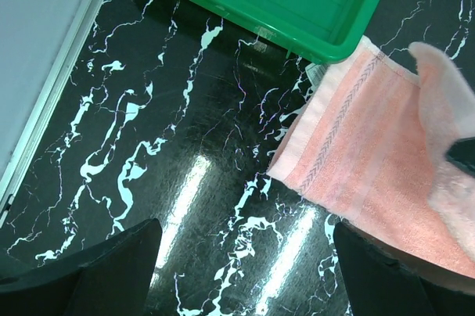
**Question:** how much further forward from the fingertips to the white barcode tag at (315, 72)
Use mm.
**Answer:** 211 mm

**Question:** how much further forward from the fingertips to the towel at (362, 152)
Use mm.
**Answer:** 145 mm

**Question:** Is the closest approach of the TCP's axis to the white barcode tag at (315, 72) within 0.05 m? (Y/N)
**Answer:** N

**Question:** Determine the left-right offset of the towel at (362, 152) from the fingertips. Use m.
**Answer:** 0.112 m right

